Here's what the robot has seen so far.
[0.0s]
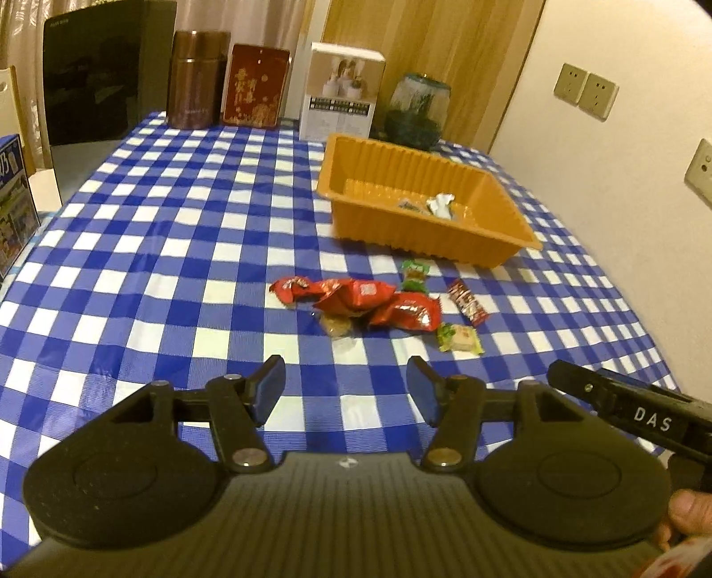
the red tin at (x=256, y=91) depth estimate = 52 centimetres.
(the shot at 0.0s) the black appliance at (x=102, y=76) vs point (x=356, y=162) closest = Point (x=356, y=162).
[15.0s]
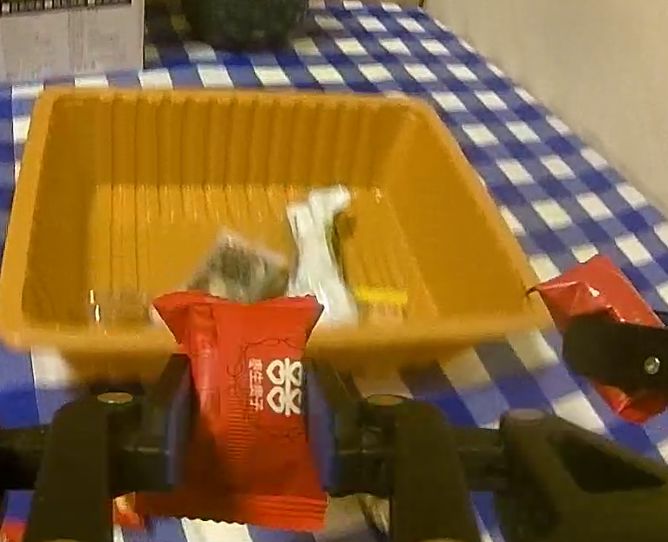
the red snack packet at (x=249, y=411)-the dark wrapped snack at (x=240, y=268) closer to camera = The red snack packet.
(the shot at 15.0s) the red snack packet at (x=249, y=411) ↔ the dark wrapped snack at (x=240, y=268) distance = 22 centimetres.
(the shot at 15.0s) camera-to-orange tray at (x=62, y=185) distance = 35 centimetres.
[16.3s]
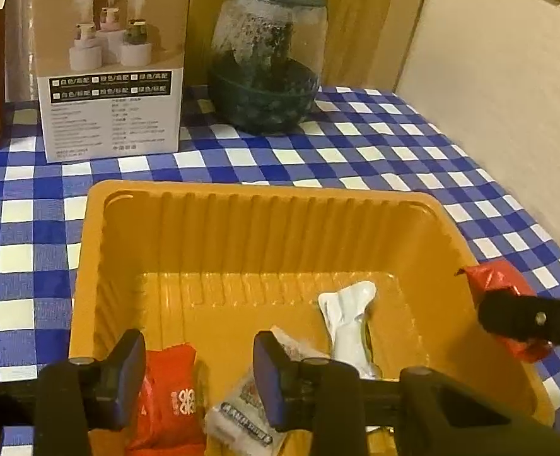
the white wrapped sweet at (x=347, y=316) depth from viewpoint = 31 centimetres.
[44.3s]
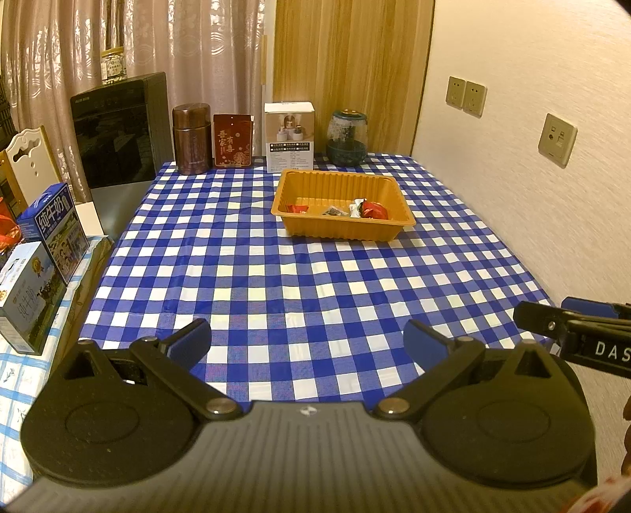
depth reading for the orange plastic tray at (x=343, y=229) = 55 centimetres.
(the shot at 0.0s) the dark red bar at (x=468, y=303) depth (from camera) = 32 centimetres.
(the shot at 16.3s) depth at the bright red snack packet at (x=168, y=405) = 23 centimetres.
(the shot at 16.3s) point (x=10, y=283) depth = 29 centimetres.
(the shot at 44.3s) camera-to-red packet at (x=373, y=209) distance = 61 centimetres.
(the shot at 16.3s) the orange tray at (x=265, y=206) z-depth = 33 centimetres.
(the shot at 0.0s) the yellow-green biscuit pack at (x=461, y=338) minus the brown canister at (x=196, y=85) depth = -19 centimetres.
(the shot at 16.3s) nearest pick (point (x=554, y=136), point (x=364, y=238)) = Point (x=364, y=238).
